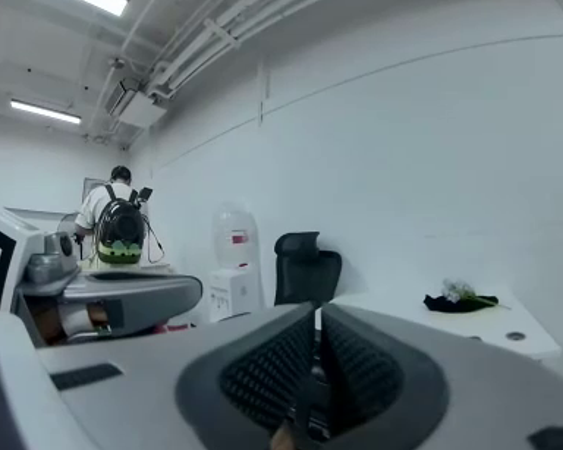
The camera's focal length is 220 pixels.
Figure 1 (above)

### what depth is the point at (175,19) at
~1.93 m

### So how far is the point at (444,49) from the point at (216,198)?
~2.22 m

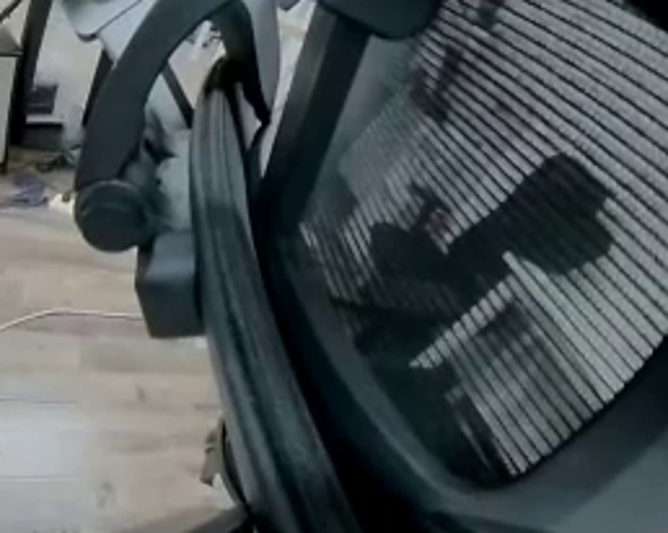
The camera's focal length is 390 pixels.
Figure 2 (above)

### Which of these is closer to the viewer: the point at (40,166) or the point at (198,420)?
the point at (198,420)

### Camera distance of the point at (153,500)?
~0.77 m

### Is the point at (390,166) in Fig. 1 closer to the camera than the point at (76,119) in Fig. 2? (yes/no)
yes

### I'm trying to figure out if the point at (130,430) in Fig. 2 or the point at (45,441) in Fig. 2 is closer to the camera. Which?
the point at (45,441) in Fig. 2

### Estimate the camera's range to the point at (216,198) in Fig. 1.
~2.14 m

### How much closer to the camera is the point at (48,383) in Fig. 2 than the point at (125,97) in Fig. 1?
1.61 m

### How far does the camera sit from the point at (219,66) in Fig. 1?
~2.31 m

